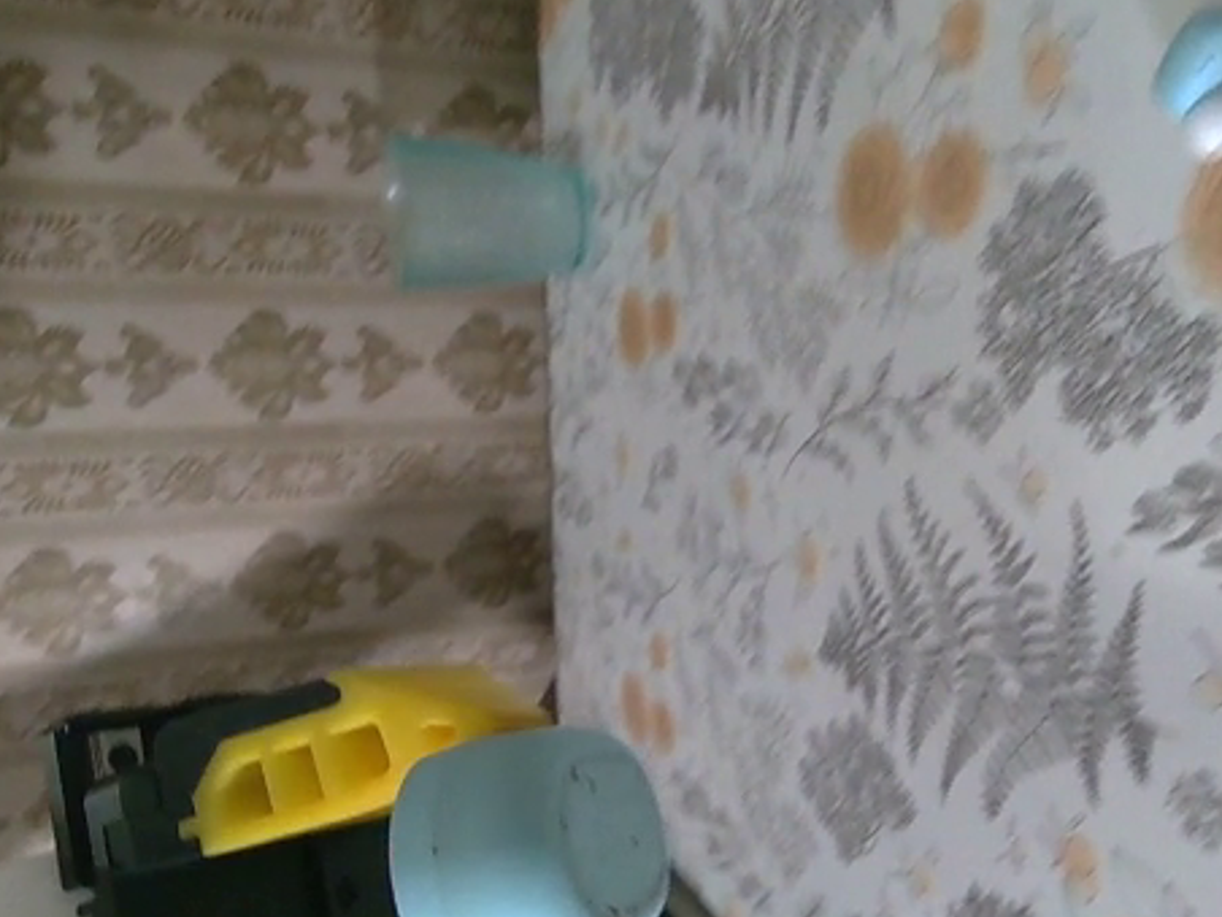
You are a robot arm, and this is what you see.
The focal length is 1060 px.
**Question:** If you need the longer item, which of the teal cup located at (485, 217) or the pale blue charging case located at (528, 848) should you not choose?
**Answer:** The pale blue charging case.

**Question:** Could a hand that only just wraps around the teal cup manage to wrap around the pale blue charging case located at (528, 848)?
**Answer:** Yes.

